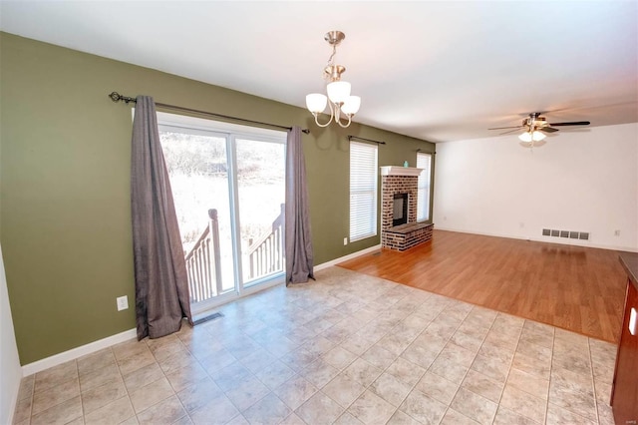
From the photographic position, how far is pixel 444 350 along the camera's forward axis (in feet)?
7.33

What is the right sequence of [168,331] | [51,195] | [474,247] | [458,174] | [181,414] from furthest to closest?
[458,174] > [474,247] > [168,331] > [51,195] > [181,414]

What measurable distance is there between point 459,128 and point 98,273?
602 cm

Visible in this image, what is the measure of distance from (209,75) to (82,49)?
0.94 meters

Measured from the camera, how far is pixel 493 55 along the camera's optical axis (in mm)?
2182

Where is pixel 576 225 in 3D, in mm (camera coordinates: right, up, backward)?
(5466, -285, -5594)

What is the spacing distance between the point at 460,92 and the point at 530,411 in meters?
3.05

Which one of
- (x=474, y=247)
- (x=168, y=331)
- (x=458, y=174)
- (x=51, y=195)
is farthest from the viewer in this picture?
(x=458, y=174)

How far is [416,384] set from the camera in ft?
6.11

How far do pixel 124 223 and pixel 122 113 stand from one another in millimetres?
966

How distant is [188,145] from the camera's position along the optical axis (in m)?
2.77

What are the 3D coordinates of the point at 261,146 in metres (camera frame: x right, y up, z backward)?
(-0.74, 0.85, -3.40)

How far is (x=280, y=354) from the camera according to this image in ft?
7.25

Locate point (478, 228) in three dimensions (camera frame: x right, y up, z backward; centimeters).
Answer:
(415, -43, -688)

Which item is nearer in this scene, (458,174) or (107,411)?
(107,411)

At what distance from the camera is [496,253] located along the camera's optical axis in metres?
5.09

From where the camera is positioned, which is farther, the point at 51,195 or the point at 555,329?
the point at 555,329

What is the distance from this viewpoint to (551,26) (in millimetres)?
1768

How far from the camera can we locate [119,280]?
236 centimetres

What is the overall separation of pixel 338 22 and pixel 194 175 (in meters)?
2.01

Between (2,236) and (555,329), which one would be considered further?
(555,329)

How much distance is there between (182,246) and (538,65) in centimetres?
375

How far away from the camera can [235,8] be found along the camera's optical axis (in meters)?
1.60
